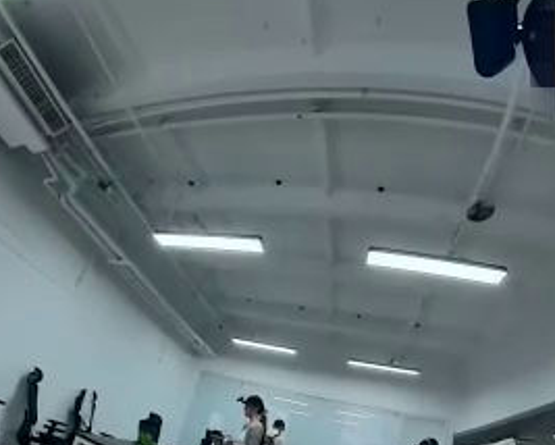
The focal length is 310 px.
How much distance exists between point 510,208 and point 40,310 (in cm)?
501.8

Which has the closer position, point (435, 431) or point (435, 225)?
point (435, 225)

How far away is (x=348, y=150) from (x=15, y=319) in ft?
12.063

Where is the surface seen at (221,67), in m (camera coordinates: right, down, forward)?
(-0.402, -1.185, 2.374)

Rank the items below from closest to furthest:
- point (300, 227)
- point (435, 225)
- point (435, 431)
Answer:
point (435, 225) → point (300, 227) → point (435, 431)

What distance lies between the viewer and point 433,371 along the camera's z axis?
5.129m

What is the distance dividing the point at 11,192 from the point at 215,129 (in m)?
2.146

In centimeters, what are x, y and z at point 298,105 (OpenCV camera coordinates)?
(16.7, -93.6, 255.6)

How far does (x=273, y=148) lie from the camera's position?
120.58 inches

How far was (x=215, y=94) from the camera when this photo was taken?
2.553 m

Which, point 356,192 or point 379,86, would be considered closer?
point 379,86

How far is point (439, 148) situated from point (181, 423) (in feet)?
18.847

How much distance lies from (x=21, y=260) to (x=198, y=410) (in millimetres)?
3801

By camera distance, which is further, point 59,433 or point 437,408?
point 437,408

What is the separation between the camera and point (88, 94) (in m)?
2.684

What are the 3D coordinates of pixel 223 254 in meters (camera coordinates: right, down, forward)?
(-0.809, 0.465, 4.687)

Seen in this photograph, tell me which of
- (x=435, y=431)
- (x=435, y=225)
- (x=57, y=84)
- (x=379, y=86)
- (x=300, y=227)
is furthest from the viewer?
(x=435, y=431)

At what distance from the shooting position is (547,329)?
317.6 centimetres

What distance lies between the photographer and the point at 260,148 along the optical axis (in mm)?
3090

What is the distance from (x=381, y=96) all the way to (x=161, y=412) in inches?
224.83

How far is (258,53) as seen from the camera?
225.3 centimetres

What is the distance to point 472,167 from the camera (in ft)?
8.694

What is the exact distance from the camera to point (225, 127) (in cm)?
297.2
